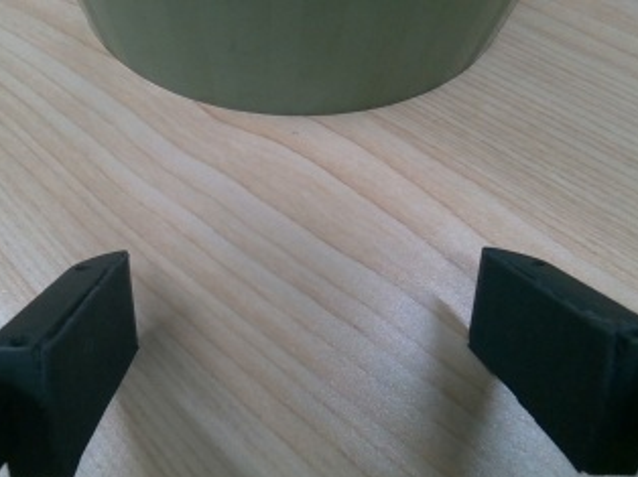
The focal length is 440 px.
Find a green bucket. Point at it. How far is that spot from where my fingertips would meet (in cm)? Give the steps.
Where the fingertips would meet: at (302, 269), depth ≈ 11.2 cm
Green bucket: at (295, 51), depth ≈ 10.0 cm
Forward = object depth - fingertip depth = 10.0 - 11.2 = -1.2 cm
Right of the fingertips ≈ -0.2 cm
Down from the fingertips ≈ -5.0 cm
Total distance = √(forward² + right² + down²) = √((-1.2)² + (-0.2)² + (-5.0)²) = 5.1 cm
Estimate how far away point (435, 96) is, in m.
0.14
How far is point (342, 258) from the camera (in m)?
0.11
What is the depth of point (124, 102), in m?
0.14
